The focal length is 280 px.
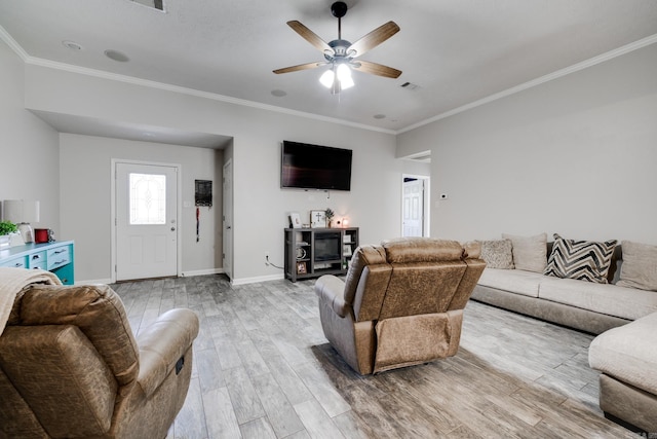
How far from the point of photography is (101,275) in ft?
14.9

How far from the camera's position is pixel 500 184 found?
167 inches

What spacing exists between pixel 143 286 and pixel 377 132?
5080mm

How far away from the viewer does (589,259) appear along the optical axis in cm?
305

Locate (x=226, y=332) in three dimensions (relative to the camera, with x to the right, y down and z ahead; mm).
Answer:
(-994, 1099, 2770)

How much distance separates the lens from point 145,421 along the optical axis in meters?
1.10

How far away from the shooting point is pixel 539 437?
1467 millimetres

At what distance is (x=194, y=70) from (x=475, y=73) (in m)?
3.56

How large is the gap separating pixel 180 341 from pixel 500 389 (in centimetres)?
199

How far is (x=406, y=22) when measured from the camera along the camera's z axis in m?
2.66

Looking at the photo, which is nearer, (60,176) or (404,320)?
(404,320)

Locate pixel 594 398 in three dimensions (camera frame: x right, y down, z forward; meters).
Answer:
(1.67, 1.12, 1.79)

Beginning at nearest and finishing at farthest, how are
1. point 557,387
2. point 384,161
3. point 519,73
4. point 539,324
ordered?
point 557,387, point 539,324, point 519,73, point 384,161

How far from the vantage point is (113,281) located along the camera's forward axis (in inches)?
181

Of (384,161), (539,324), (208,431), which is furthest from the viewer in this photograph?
(384,161)

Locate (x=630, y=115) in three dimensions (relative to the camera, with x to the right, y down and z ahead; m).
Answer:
(3.25, -1.12, 3.06)

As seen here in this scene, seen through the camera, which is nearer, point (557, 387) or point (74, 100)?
point (557, 387)

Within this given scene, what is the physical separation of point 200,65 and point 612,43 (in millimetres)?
4534

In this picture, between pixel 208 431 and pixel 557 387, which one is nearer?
pixel 208 431

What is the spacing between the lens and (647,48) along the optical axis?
2.93 meters

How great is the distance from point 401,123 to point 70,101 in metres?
5.15

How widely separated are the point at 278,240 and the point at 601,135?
4.55 m

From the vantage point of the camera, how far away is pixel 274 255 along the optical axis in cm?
495
